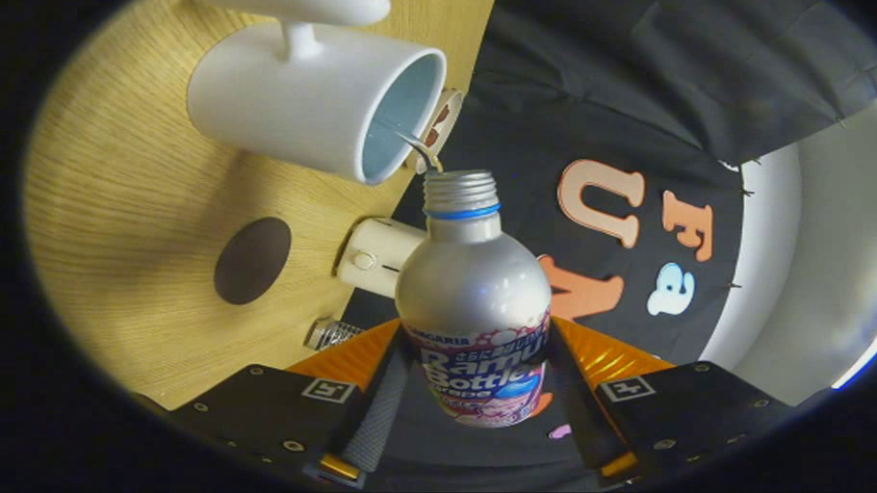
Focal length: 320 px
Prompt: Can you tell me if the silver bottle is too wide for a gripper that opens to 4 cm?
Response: yes

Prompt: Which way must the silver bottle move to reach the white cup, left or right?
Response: left

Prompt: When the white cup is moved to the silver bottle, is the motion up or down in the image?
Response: down

